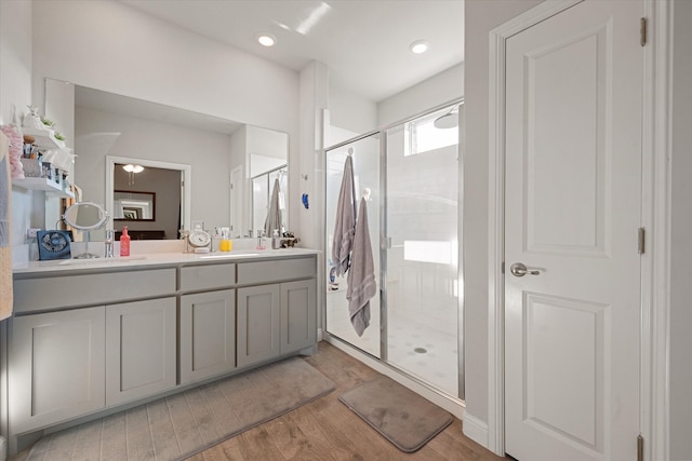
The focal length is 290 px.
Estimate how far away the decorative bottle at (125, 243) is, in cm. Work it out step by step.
Edges: (125, 225), (125, 256)
Physical span ≈ 22.2 cm
Span in pixels = 256 - 225 = 31 px
Depth = focal length * physical span / span in pixels = 290 * 22.2 / 31 = 207.7 cm
